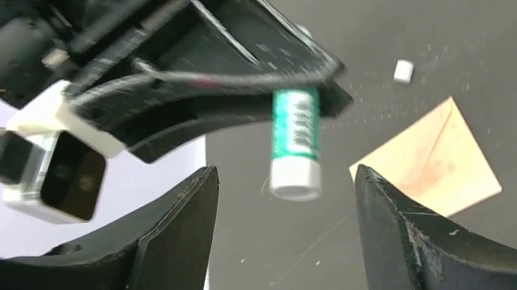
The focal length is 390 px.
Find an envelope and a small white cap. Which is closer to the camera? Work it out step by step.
Envelope: pixel (436, 162), depth ≈ 42.4 cm
Small white cap: pixel (295, 176), depth ≈ 15.3 cm
Depths: 15.3 < 42.4
Closer to the camera: small white cap
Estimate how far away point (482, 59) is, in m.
0.411
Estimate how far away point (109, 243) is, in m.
0.077
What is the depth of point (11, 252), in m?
0.602
